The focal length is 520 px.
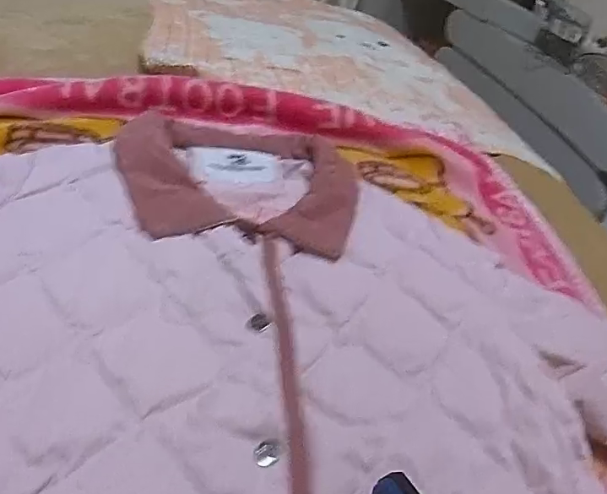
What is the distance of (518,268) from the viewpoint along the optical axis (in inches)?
22.72

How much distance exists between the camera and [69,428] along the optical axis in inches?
9.52

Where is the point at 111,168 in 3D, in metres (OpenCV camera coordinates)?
(-0.167, -0.073, 0.437)

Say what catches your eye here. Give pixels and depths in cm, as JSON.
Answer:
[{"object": "bed", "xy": [21, 29], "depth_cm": 82.1}]

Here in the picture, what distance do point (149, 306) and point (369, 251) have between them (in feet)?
0.666

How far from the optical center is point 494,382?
374 millimetres

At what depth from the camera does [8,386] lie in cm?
24.8

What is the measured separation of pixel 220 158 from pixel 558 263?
0.442 m

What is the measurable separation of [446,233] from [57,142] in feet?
1.354

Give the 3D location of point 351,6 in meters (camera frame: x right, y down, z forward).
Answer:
(0.341, -1.332, 2.689)

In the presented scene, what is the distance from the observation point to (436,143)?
70.1 centimetres

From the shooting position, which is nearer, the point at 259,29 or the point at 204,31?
the point at 204,31

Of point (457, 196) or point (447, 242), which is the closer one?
point (447, 242)

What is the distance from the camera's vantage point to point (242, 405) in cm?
29.3

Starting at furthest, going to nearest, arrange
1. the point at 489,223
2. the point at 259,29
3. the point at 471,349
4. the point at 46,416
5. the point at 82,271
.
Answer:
the point at 259,29 > the point at 489,223 > the point at 471,349 > the point at 82,271 > the point at 46,416

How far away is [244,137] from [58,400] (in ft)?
1.215

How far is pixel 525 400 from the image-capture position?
0.363 meters

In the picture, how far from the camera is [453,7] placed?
2342 millimetres
